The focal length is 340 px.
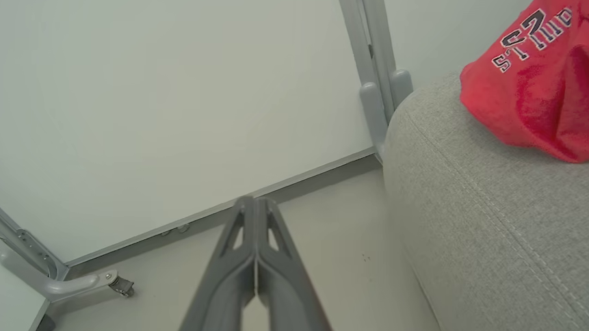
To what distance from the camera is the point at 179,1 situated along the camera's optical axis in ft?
1.99

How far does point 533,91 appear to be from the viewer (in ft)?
0.87

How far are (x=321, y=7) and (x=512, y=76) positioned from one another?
460 millimetres

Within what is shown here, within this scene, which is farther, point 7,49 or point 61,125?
point 61,125

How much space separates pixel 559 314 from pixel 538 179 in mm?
96

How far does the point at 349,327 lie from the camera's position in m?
0.57

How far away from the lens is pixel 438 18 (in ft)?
2.30

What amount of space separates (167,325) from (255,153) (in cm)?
43.2

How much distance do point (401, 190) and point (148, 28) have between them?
54.0cm

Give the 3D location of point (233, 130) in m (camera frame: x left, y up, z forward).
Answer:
(0.138, 0.079, 0.752)

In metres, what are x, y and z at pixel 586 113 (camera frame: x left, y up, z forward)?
(-0.191, 0.034, 0.244)

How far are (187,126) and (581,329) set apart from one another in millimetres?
686

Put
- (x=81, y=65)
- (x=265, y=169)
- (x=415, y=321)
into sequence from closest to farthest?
(x=415, y=321) → (x=81, y=65) → (x=265, y=169)

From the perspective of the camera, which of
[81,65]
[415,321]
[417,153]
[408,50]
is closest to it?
[417,153]

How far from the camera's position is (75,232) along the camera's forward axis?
2.713 feet

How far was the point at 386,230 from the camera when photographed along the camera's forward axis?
0.70 m

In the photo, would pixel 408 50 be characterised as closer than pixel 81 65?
No

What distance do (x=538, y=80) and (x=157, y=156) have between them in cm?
69.8

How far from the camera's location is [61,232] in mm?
820

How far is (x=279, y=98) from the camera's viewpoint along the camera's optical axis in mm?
731

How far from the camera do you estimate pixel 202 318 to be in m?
0.06

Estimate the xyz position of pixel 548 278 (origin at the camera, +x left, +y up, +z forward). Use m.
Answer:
(-0.157, -0.071, 0.226)
